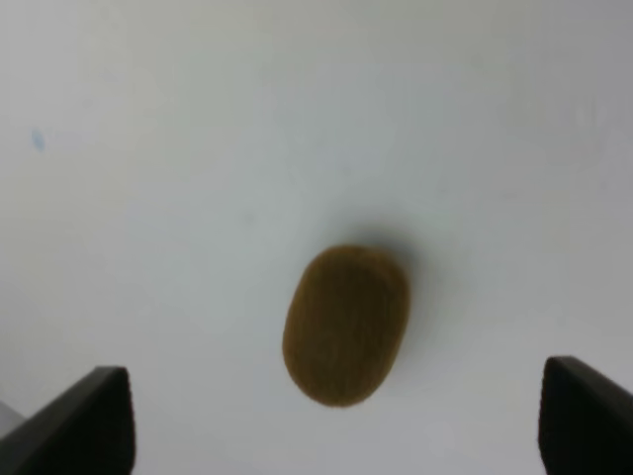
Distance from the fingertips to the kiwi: 12.8 cm.
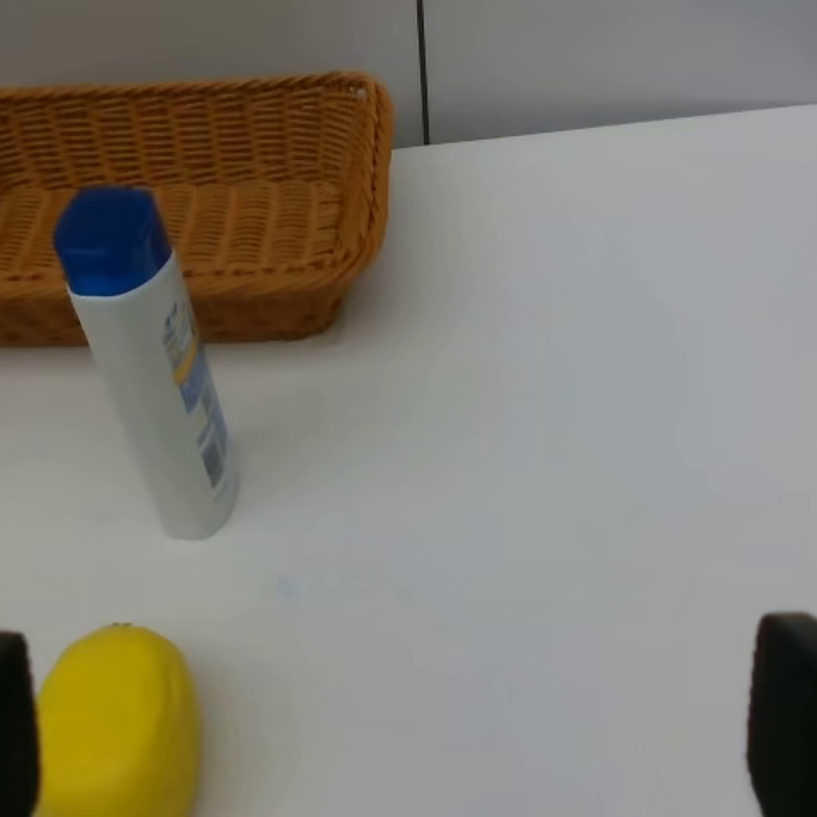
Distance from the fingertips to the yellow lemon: 26.3 cm.
